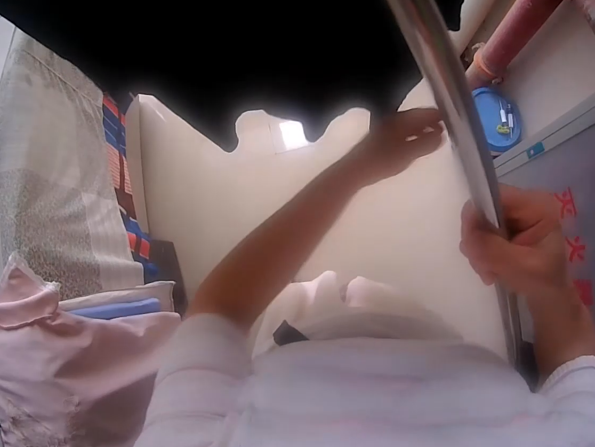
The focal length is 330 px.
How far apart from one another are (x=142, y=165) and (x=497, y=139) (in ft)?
4.485

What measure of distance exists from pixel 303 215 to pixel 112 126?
968 mm

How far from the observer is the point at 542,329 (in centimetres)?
21.6

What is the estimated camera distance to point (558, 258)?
16.8cm

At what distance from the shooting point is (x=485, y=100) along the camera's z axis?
982mm

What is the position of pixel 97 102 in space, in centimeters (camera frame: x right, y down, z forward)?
(-65.7, -38.1, 87.4)

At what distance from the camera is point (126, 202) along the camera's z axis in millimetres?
961

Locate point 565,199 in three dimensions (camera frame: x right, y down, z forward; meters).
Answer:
(0.700, -0.052, 0.648)

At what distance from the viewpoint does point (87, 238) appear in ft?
2.170

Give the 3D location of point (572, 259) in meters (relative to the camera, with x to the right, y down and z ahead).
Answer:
(0.741, 0.112, 0.657)

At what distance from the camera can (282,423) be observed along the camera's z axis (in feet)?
0.609

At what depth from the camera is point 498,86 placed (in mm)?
974

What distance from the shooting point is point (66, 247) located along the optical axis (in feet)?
1.908

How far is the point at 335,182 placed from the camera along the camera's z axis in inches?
13.59
